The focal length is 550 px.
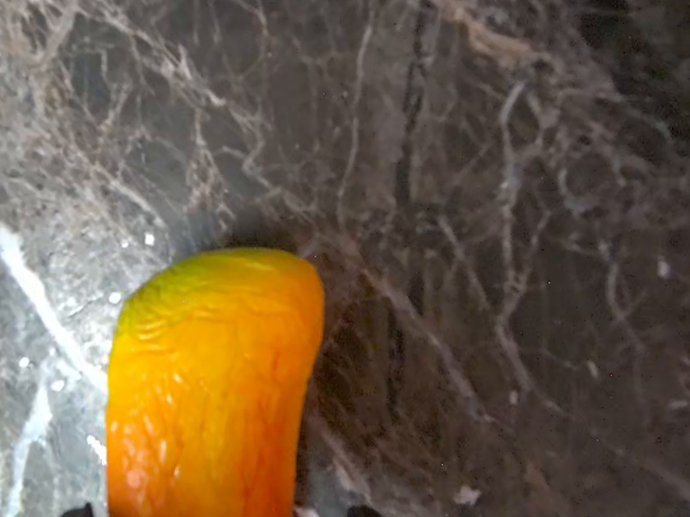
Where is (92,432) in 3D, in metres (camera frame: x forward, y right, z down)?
(0.114, -0.055, 0.036)

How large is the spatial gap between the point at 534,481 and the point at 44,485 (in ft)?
0.330

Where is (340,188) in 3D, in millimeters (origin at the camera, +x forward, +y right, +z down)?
(109, -2, -13)

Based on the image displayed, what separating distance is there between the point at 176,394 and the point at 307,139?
0.169 ft

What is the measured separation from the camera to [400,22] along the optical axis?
4.11 inches

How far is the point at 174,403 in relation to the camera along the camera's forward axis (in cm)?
8.0

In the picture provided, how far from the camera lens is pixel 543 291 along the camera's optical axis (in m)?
0.112

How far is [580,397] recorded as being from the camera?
11.5 centimetres

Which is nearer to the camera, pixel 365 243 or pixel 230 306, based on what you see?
pixel 230 306

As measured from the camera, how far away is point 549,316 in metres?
0.113

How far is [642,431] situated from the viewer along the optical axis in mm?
117

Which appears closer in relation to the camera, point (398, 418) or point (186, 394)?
point (186, 394)

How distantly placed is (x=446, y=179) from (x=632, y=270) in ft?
0.112

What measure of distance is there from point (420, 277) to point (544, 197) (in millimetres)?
25

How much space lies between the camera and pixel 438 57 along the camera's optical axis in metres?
0.106

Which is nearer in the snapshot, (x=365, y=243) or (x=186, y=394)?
(x=186, y=394)

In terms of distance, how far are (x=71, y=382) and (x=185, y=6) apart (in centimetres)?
7.8

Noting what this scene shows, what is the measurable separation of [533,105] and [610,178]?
18 mm

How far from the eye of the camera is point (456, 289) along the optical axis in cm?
11.2

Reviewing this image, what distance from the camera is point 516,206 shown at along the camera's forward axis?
110mm

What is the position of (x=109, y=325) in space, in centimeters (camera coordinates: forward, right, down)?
(11.1, -5.0, 1.4)
